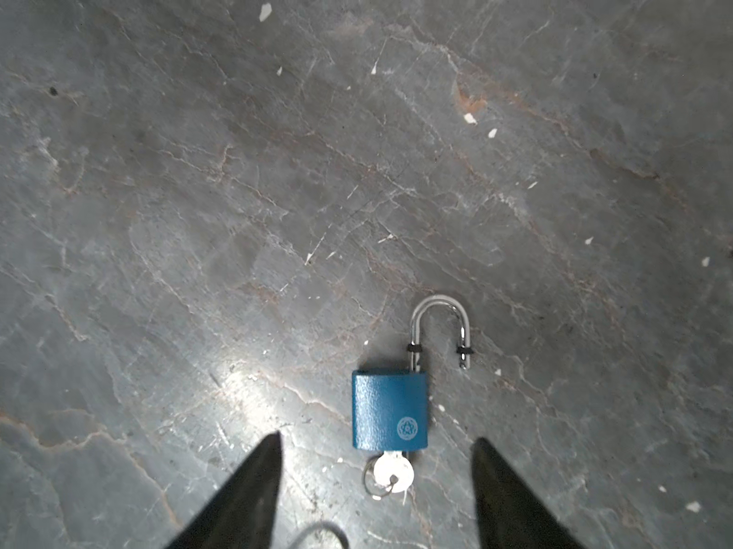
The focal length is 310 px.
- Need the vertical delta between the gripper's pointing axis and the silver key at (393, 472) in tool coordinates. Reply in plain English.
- 6.5 cm down in the tool frame.
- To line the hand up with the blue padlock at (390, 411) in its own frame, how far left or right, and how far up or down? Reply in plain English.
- Move the gripper 0.8 cm right and 3.6 cm down.
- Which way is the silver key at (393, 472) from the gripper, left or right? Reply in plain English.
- right
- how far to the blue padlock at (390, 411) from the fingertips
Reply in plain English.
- Around 5.8 cm to the blue padlock at (390, 411).
